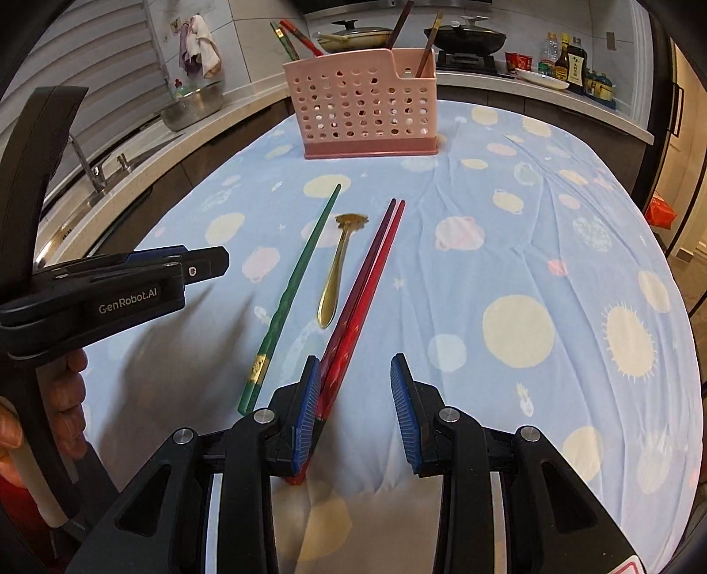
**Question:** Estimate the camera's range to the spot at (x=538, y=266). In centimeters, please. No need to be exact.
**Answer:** 18

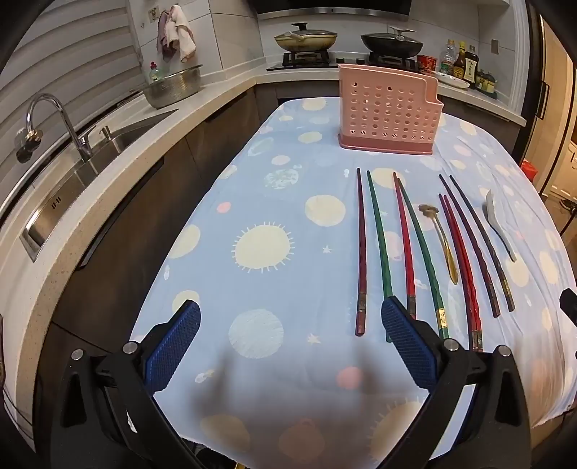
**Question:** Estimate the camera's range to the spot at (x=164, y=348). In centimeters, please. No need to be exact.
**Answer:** 7

